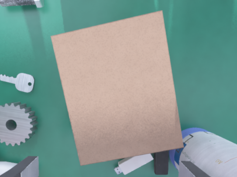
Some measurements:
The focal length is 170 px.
### Distance of the gear at (8, 126) from the gripper fingertips? [cm]
11.4 cm

### How far to the left or right of where the gripper is pointing is the plug at (132, 163)? [cm]
2.6 cm right

### You're looking through the wrist camera. How would you move to aim straight at the key at (20, 81)? [cm]
9.1 cm left, 6.7 cm up

### Tell me the sideways distance I'd have to cover to line up with the USB stick at (161, 162). [cm]
5.6 cm right

### How far does the arm still need to advance before the fingertips are even with the plug at (132, 163)? [cm]
5.0 cm

